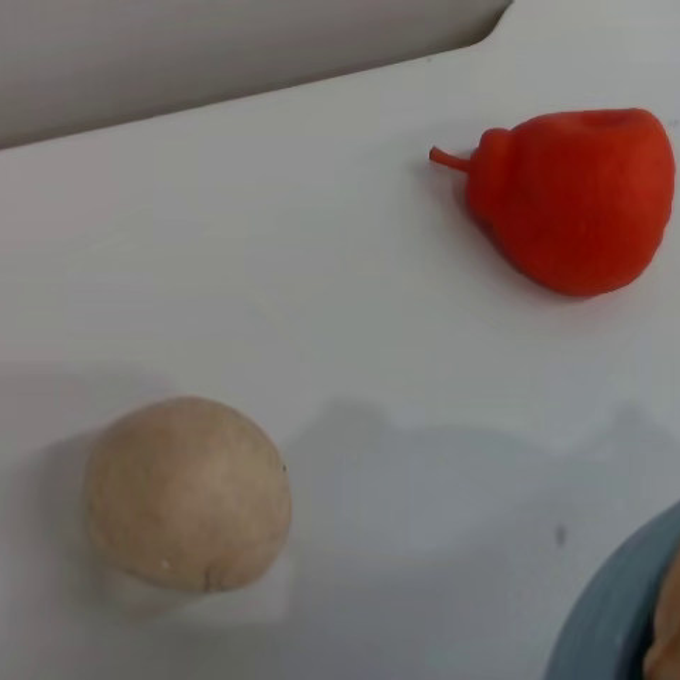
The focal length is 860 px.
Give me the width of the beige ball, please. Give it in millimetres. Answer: 59
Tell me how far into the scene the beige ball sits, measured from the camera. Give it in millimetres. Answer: 241
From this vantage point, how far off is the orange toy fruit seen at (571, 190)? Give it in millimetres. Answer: 342
